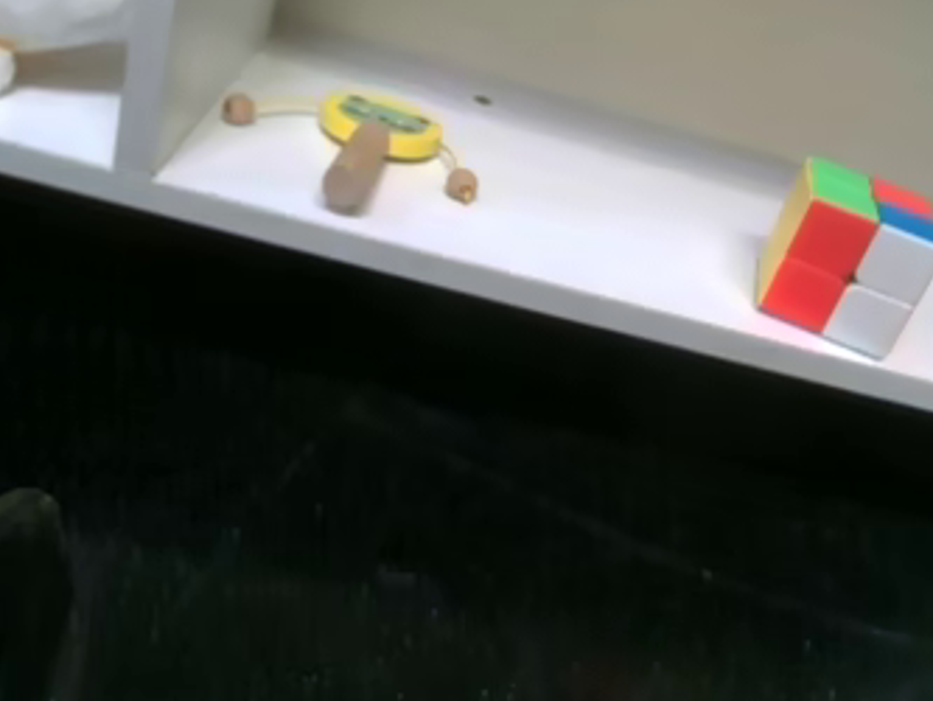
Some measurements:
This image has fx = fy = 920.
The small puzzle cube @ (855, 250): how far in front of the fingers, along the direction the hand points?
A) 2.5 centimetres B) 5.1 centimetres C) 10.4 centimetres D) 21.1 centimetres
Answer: D) 21.1 centimetres
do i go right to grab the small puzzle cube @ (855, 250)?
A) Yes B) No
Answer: A) Yes
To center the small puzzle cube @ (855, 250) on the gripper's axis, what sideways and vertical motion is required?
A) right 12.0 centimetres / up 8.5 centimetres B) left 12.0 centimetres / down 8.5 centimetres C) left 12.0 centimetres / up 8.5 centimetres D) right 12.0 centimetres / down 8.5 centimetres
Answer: D) right 12.0 centimetres / down 8.5 centimetres
